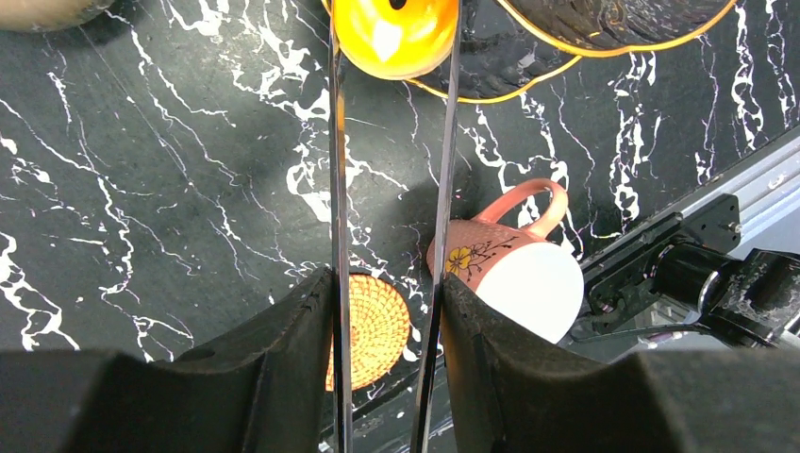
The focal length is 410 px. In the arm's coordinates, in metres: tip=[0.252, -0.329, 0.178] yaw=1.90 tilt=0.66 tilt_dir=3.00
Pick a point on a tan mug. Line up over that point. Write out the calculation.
Tan mug: at (521, 273)
Spot straight below the gripper: (315, 192)
Gap right in the image ≈ 0.103 m
Gap up in the image ≈ -0.035 m
Image right, in the arm's axes = (cos(yaw), sin(yaw)) = (cos(1.90), sin(1.90)) = (-0.323, 0.946)
Image up, in the arm's axes = (-sin(yaw), cos(yaw)) = (-0.946, -0.323)
Move = gap right * image right + gap up * image up = 0.103 * (-0.323, 0.946) + (-0.035) * (-0.946, -0.323) = (0.000, 0.109) m
New position = tip + move = (0.252, -0.329) + (0.000, 0.109) = (0.252, -0.220) m
Length of the move = sqrt(0.000^2 + 0.109^2) = 0.109 m
Lined up to begin with (within 0.02 m)? 0.109 >= 0.02, so no
